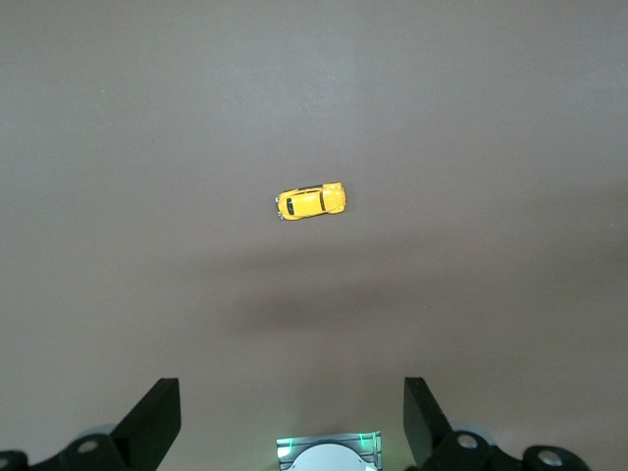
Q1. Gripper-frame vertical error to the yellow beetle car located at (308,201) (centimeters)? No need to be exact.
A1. Up 8cm

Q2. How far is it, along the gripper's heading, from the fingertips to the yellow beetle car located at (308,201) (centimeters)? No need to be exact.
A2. Around 42cm

